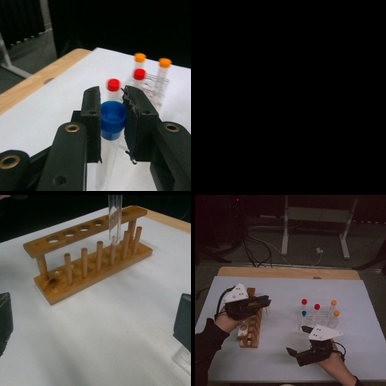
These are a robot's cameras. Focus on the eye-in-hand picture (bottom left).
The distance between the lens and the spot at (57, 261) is 36.9 centimetres.
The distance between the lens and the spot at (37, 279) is 30.3 centimetres.
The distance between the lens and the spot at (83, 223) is 30.3 centimetres.
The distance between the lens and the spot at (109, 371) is 20.8 centimetres.
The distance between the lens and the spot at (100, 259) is 29.9 centimetres.
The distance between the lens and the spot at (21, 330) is 24.4 centimetres.
